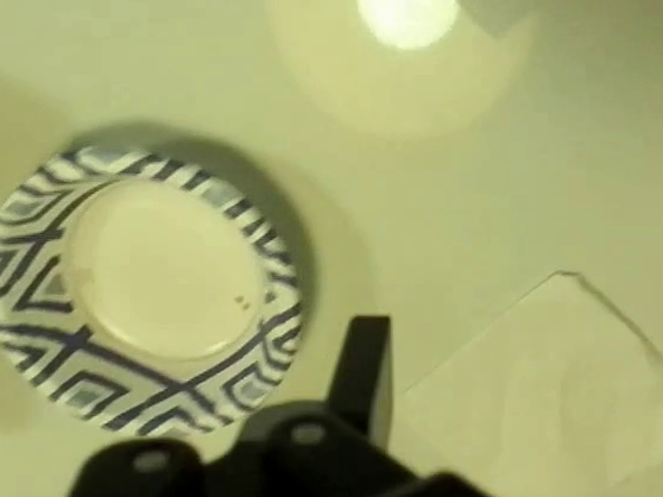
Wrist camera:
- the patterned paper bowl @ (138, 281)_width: 14.8 cm
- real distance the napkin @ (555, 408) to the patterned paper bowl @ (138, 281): 22.5 cm
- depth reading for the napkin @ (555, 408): 46.2 cm
